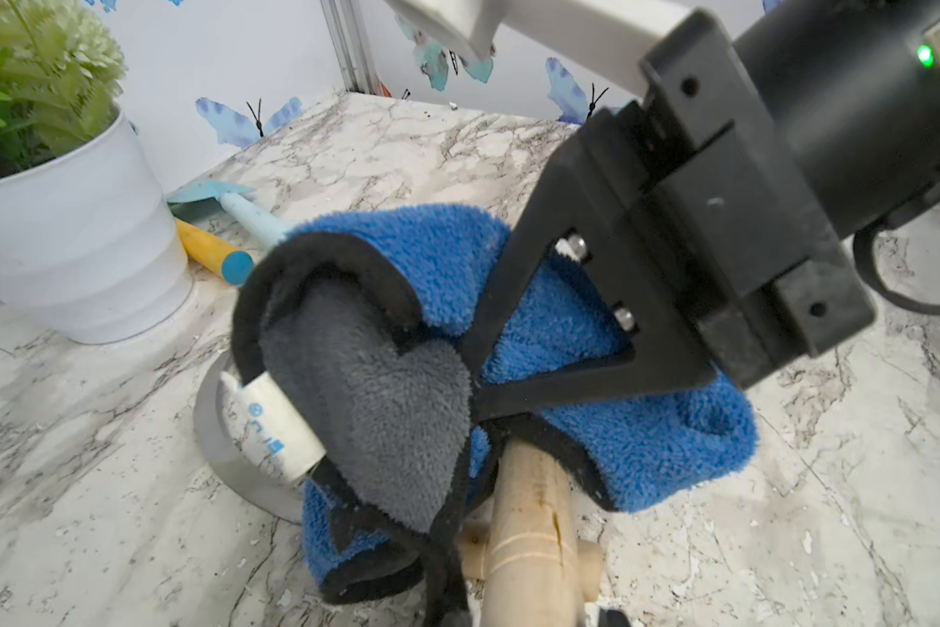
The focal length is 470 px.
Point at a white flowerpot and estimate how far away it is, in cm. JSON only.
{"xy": [64, 235], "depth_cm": 26.9}
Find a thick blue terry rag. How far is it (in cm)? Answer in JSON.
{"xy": [642, 446], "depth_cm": 12.9}
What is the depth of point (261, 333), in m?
0.116
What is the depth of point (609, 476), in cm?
13.2
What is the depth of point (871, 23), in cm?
8.7
